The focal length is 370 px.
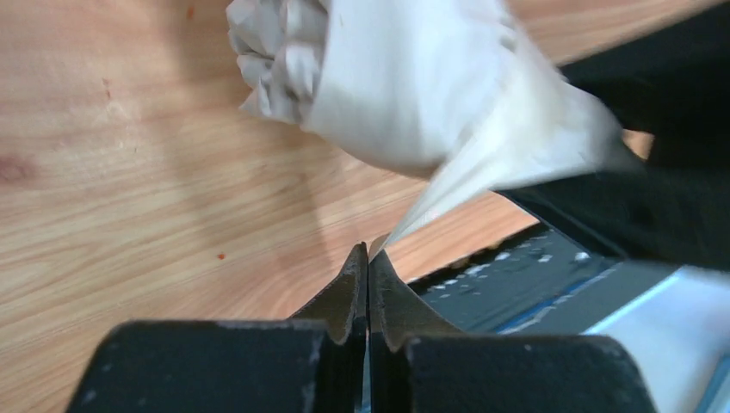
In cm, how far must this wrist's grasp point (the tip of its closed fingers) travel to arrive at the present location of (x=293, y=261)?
4.7

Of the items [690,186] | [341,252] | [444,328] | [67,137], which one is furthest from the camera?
[341,252]

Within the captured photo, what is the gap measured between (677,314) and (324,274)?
1.368ft

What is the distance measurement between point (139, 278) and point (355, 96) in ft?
0.396

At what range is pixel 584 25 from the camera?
208mm

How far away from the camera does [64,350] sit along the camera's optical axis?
5.79 inches

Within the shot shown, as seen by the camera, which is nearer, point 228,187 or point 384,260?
point 384,260

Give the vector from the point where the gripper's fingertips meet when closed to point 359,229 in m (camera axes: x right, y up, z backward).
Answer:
(-0.005, 0.008, -0.039)

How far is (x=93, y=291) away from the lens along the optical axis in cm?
14.5

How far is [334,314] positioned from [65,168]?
114 mm

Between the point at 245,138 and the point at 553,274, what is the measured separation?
236 mm

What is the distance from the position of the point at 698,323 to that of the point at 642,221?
1.490 feet

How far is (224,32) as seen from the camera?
5.31 inches

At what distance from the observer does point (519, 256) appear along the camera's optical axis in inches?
9.89

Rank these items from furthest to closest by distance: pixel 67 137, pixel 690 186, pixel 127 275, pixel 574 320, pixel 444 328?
pixel 574 320 > pixel 127 275 > pixel 67 137 > pixel 690 186 > pixel 444 328

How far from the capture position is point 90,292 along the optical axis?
0.473ft

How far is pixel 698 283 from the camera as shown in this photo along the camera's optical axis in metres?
0.391

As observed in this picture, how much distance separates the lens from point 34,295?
0.447ft

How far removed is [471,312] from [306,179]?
14.9 cm

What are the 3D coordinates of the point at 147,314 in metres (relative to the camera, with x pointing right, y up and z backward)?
(-0.095, -0.044, -0.156)

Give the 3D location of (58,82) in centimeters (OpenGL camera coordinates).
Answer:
(-10.2, 4.2, -12.0)

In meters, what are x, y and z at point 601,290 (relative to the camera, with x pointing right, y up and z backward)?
(0.190, -0.067, -0.306)

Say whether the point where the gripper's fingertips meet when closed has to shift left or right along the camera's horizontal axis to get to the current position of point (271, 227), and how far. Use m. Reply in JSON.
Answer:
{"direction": "left", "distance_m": 0.044}

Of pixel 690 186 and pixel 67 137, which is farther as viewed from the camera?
pixel 67 137

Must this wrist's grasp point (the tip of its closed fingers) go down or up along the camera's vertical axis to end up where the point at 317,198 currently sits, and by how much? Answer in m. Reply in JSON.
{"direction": "up", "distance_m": 0.023}

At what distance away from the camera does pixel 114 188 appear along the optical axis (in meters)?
0.136
